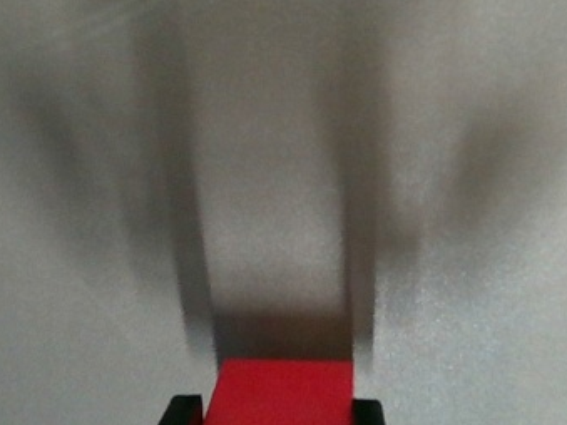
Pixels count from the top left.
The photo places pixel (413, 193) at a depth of 150 millimetres.
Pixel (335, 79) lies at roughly 141 millimetres from the camera.
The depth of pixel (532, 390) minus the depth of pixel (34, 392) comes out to -25 millimetres.
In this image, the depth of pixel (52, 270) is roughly 174 millimetres.
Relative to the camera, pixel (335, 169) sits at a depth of 150 millimetres.
